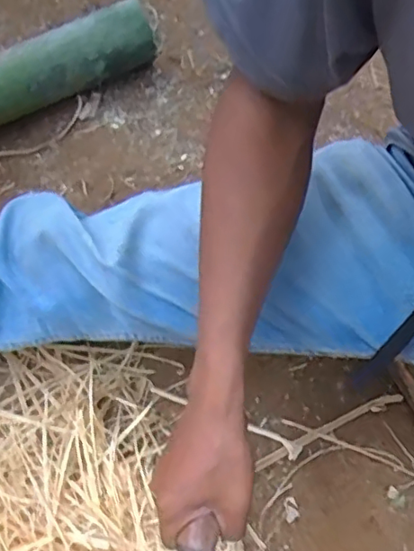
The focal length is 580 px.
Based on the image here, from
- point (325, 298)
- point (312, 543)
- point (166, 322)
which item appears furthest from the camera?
point (312, 543)

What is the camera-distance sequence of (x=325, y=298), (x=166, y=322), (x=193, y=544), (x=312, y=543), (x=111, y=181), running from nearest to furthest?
(x=193, y=544) → (x=325, y=298) → (x=166, y=322) → (x=312, y=543) → (x=111, y=181)

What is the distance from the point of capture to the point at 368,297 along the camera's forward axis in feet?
1.539

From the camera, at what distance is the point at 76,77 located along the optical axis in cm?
77.6

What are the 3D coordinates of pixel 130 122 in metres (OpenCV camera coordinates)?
(-0.105, -0.204, 0.810)

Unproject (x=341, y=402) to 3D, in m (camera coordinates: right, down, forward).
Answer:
(0.156, 0.148, 0.662)

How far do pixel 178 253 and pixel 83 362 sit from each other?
20.7 cm

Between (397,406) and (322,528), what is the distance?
0.165 meters

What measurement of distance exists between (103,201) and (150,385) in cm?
25.6

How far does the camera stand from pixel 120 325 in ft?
1.776

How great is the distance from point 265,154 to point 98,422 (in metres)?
0.345

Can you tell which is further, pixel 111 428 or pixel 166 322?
pixel 111 428

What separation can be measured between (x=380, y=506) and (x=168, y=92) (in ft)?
1.989

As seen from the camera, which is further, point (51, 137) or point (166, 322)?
point (51, 137)

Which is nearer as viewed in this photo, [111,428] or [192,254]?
[192,254]

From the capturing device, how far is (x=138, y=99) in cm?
83.4

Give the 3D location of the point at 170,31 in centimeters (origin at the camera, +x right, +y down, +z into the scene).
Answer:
(-5.3, -34.1, 86.6)

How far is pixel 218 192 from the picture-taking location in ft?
1.323

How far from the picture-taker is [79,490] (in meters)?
0.566

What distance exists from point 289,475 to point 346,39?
0.453 m

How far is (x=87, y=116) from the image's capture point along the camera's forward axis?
809 millimetres

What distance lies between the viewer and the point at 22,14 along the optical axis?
35.66 inches

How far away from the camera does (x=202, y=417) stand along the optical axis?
412 mm
